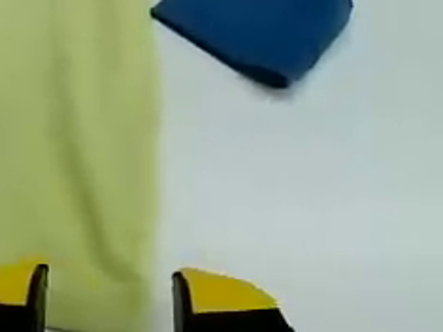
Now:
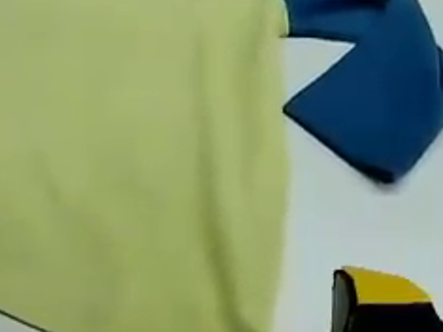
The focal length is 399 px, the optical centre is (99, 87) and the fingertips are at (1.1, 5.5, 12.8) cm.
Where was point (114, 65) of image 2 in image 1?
out of view
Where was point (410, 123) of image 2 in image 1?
[301, 25]
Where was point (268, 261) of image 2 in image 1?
[139, 191]
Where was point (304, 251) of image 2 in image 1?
[183, 171]
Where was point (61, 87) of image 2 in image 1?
out of view
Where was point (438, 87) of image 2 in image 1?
out of view
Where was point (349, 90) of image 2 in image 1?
out of view
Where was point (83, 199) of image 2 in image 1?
out of view
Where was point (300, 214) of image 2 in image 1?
[175, 128]
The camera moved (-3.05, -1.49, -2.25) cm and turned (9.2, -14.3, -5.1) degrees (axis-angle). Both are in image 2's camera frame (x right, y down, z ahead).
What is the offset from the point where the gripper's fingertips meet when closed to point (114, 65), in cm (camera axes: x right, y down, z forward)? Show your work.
In image 1: out of view, so can't triangulate
Estimated depth ≈ 28.4 cm
Right of the camera = (x − centre x) × depth / focal length = (114 − 99) × 28.4 / 399 = 1.1 cm
Down from the camera = (y − centre y) × depth / focal length = (65 − 87) × 28.4 / 399 = -1.6 cm
Offset = (right, down, depth) − fingertips = (1.1, -1.6, 28.4) − (1.1, 5.5, 12.8) = (0.0, -7.1, 15.6) cm
Between the fingers? no
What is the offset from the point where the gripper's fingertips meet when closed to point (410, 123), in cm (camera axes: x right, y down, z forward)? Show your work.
In image 1: (301, 25)
Lens distortion: too large to triangulate
Estimated depth ≈ 19.0 cm
Right of the camera ≈ 19.1 cm
Down from the camera ≈ 2.2 cm
Offset = (right, down, depth) − fingertips = (19.1, 2.2, 19.0) − (1.1, 5.5, 12.8) = (18.0, -3.3, 6.2) cm
Between the fingers? no
